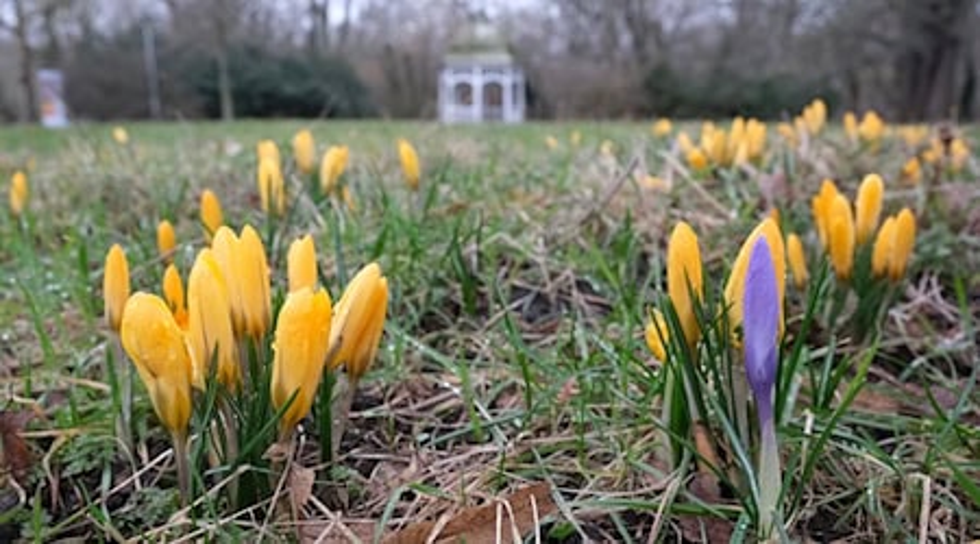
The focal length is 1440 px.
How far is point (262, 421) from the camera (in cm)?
39.1
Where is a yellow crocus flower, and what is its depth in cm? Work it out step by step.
Pixel: (299, 353)
Edge pixels: (286, 436), (310, 290)
Span in pixels = √((310 - 286)² + (436 - 290)²) = 148 px
True span ≈ 3.9 cm
Depth = focal length · true span / span in pixels = 1440 · 3.9 / 148 = 37.9 cm
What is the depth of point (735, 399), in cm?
38.5
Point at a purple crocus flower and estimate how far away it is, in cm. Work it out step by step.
Pixel: (763, 371)
Edge pixels: (758, 238), (767, 534)
Span in pixels = √((767 - 758)² + (534 - 238)²) = 296 px
True span ≈ 7.4 cm
Depth = focal length · true span / span in pixels = 1440 · 7.4 / 296 = 36.0 cm
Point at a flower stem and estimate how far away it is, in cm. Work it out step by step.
Pixel: (767, 466)
Edge pixels: (767, 392), (769, 534)
Span in pixels = √((769 - 767)² + (534 - 392)²) = 142 px
True span ≈ 3.6 cm
Depth = focal length · true span / span in pixels = 1440 · 3.6 / 142 = 36.5 cm
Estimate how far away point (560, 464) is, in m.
0.43
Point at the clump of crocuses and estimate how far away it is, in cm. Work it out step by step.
Pixel: (240, 338)
Edge pixels: (127, 351), (384, 320)
Span in pixels = √((384 - 127)² + (351 - 320)²) = 259 px
True span ≈ 7.0 cm
Depth = focal length · true span / span in pixels = 1440 · 7.0 / 259 = 38.9 cm
